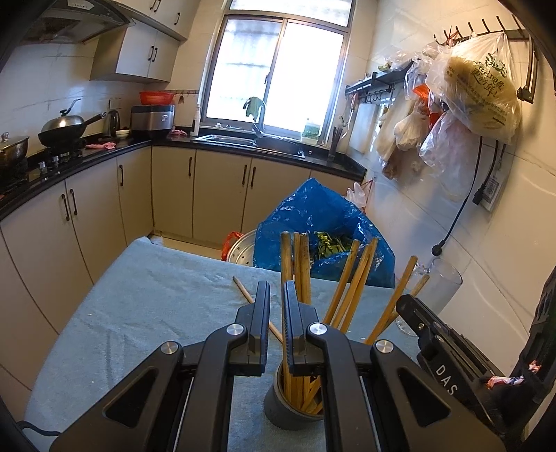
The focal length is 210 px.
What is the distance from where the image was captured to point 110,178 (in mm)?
877

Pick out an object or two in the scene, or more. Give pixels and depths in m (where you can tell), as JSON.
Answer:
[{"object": "grey cup", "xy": [294, 405], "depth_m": 0.153}, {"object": "window", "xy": [278, 73]}]

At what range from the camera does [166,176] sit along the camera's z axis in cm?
130.8

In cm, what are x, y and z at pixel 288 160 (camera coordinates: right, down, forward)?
(7.0, -43.0, 123.9)

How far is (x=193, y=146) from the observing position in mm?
1208

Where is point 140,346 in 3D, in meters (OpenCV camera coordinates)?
(-0.195, 0.163, 0.227)

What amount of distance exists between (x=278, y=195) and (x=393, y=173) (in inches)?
28.53

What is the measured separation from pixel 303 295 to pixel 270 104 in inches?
72.77

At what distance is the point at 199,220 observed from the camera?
147.0cm

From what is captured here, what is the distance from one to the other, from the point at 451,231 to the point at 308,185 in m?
0.48

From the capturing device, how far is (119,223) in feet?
3.45

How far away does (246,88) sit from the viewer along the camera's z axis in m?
1.58

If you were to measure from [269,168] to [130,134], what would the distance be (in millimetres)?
1064

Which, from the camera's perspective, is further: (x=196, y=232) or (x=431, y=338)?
(x=196, y=232)

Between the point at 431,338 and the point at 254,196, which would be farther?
the point at 254,196

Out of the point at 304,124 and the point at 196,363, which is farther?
the point at 304,124

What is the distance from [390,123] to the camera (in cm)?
82.4

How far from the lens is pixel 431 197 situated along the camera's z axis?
60.1 centimetres
